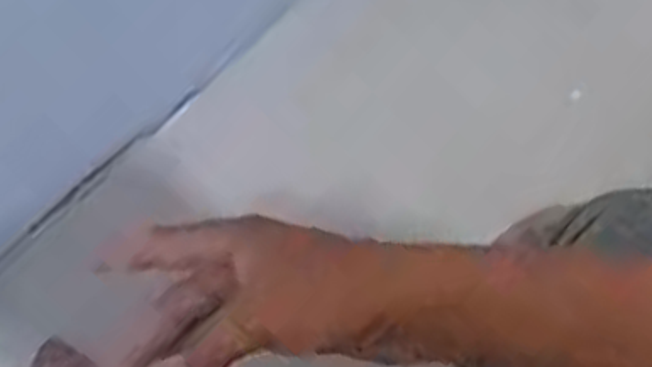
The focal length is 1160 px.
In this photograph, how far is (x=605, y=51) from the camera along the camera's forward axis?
84.4 cm

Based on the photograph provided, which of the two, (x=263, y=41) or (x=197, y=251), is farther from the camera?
(x=263, y=41)

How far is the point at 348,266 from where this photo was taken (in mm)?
509

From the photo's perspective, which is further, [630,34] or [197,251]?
[630,34]

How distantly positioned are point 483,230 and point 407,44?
15.3cm

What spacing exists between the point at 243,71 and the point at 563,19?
0.241 meters

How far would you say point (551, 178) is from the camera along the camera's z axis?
2.873ft

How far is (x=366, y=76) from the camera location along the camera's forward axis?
2.918 ft

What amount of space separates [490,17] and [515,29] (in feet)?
0.069

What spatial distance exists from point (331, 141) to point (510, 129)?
13.7 cm

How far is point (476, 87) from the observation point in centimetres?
88.0

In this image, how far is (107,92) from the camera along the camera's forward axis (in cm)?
90.2

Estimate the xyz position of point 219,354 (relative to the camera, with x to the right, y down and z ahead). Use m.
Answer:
(-0.046, 0.074, 0.511)

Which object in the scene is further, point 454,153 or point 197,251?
point 454,153

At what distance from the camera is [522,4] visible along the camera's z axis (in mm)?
860

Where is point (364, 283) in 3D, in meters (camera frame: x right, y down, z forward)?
(0.017, 0.043, 0.506)

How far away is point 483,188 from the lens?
0.890m

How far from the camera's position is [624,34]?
0.835 metres

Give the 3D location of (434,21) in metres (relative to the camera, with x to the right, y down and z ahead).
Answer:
(0.081, -0.121, 0.870)

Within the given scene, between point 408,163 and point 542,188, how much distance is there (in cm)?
10.5

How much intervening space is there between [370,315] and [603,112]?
41.3cm
